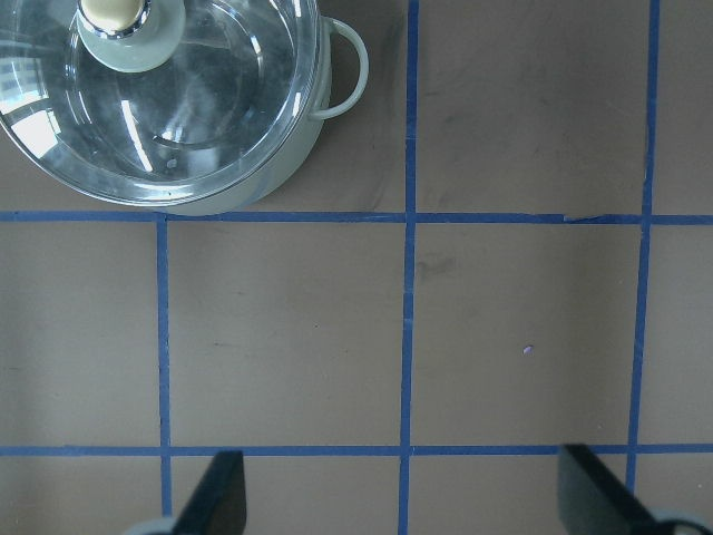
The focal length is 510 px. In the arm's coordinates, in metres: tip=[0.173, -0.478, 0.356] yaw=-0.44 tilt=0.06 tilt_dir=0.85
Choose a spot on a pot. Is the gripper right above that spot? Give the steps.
Pot: at (174, 106)
Spot straight below the gripper: (366, 314)
Offset right in the image ≈ -0.144 m
Offset up in the image ≈ 0.175 m
Image right, in the arm's axes = (cos(yaw), sin(yaw)) = (cos(-0.44), sin(-0.44)) = (0.905, -0.426)
Image up, in the arm's axes = (-sin(yaw), cos(yaw)) = (0.426, 0.905)
Move = offset right × image right + offset up × image up = -0.144 × (0.905, -0.426) + 0.175 × (0.426, 0.905) = (-0.056, 0.220) m
Goal = tip + move = (0.173, -0.478) + (-0.056, 0.220) = (0.117, -0.258) m
Length of the move = √((-0.056)² + 0.220²) = 0.227 m
Lined up (within 0.02 m)? 0.227 ≥ 0.02, so no
